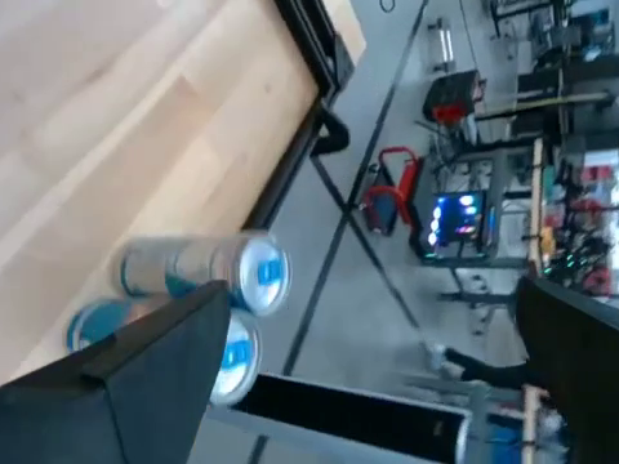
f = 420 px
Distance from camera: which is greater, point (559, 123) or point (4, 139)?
Point (559, 123).
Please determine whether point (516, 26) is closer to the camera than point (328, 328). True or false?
False.
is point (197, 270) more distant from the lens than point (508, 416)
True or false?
False.
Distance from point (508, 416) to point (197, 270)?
10 ft.
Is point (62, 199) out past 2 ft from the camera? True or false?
False.
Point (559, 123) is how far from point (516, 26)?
6 ft.
